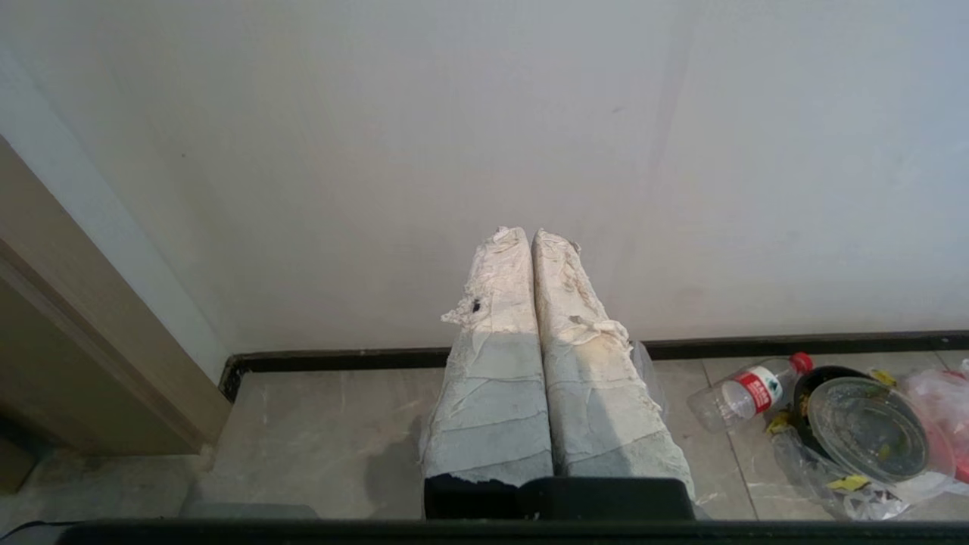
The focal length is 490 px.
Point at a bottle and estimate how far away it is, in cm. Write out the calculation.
Pixel: (742, 396)
Endpoints: (744, 370), (763, 411)
Span in the image = √((763 - 744)² + (411 - 370)²) = 45 px
True span ≈ 6.5 cm
Depth = focal length · true span / span in the image = 490 · 6.5 / 45 = 70.8 cm
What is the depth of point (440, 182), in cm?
58.2
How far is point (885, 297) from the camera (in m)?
0.769
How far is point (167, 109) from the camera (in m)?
0.510
